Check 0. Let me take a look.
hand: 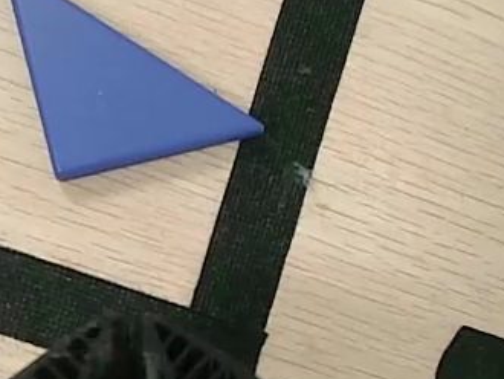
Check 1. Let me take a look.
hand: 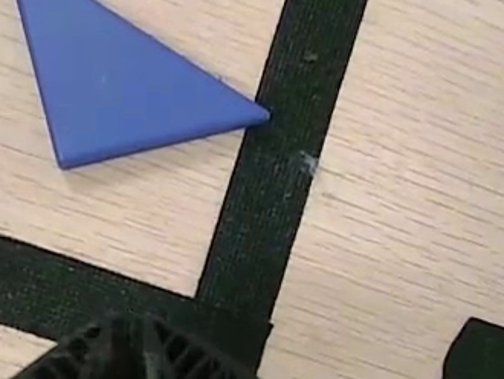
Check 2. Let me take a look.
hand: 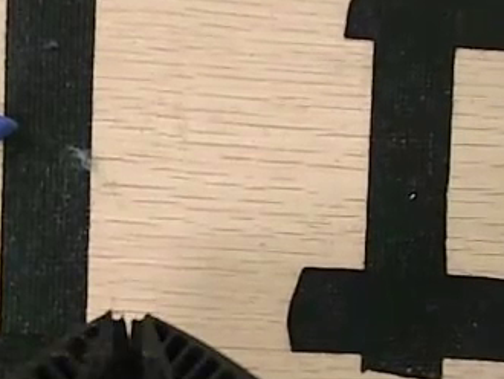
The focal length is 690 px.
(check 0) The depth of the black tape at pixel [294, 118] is 0.168 m.
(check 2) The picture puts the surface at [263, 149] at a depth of 0.154 m.
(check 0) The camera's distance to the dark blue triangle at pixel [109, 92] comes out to 0.150 m.
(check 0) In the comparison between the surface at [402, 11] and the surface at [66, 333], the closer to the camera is the surface at [66, 333].
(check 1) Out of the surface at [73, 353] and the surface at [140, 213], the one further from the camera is the surface at [140, 213].
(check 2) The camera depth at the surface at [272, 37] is 0.156 m.
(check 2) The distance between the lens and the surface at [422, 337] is 0.156 m.
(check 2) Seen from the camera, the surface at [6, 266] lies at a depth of 0.143 m.
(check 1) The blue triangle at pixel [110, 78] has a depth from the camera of 0.147 m.
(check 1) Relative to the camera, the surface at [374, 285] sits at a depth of 0.166 m.
